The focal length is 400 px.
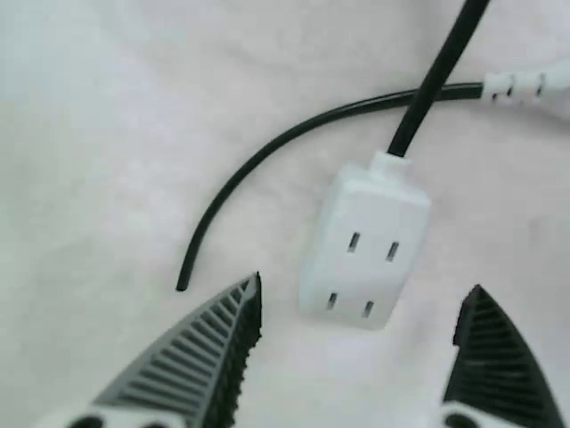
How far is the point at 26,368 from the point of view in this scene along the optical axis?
17.4 centimetres

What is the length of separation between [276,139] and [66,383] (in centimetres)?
14.3

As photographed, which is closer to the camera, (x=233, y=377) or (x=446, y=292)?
(x=233, y=377)

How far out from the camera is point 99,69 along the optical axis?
0.13 meters

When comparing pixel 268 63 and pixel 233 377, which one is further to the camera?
pixel 268 63

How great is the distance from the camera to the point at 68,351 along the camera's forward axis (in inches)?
6.65

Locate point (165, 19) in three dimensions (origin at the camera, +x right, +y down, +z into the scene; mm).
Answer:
(-35, -57, 119)

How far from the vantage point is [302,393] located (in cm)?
16.7

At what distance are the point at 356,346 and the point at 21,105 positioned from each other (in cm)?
14.6

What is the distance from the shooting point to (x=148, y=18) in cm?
11.9

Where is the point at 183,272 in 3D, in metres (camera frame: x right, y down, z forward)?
(-0.037, 0.021, 0.147)

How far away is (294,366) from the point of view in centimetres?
16.3

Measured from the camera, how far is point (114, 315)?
161 millimetres

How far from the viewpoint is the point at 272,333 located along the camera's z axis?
15.8 centimetres

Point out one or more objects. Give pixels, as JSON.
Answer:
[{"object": "white outlet socket", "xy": [364, 245]}]

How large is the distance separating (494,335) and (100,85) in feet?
0.44

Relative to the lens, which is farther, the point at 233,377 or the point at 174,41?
the point at 174,41

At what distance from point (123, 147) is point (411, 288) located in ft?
0.37
